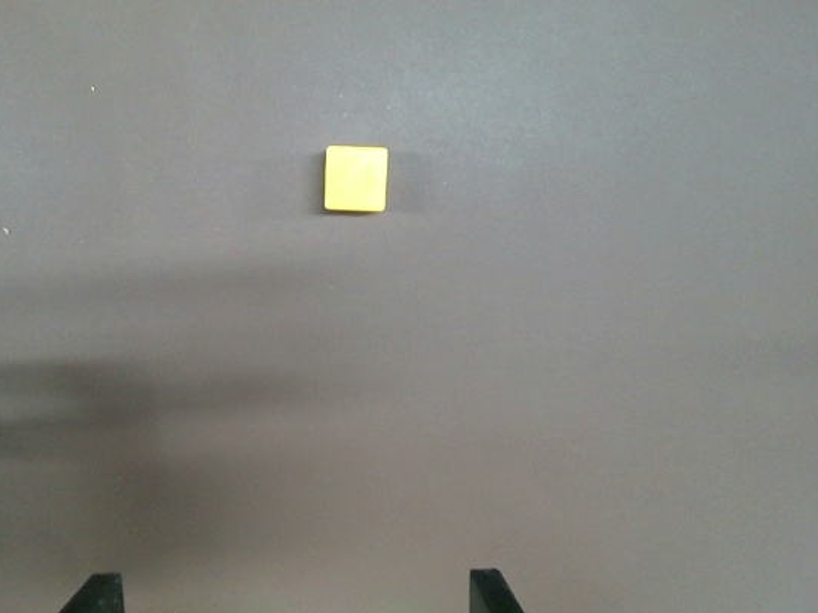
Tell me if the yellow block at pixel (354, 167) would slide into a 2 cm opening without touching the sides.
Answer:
no
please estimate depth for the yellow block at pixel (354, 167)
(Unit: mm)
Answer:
468
